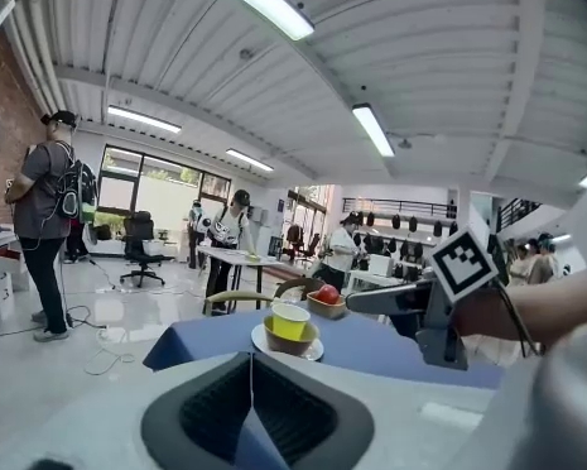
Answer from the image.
Euclidean the surface at (193, 140)–the surface at (376, 195): 6.0 meters.
the surface at (414, 255) z-depth: 3.3 meters.
the surface at (179, 156) vs the surface at (182, 302) closest: The surface at (182, 302).
the surface at (171, 137) depth value: 3.5 meters.
